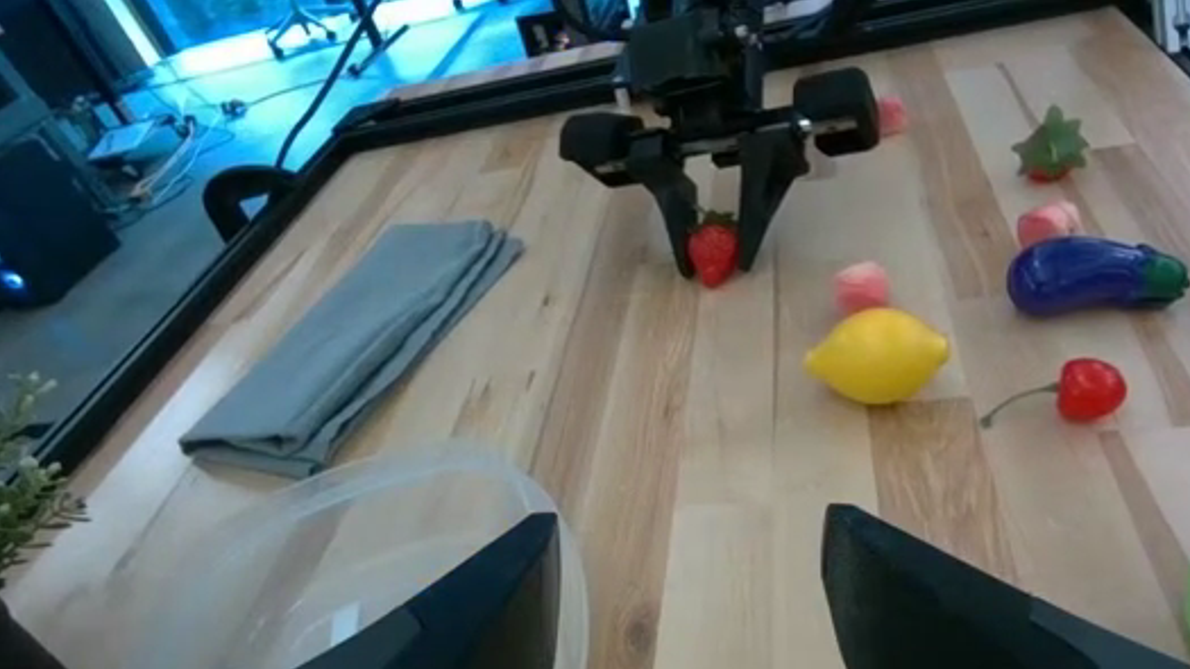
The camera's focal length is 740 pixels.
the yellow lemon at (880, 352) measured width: 4.7 centimeters
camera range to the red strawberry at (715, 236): 44.4 centimeters
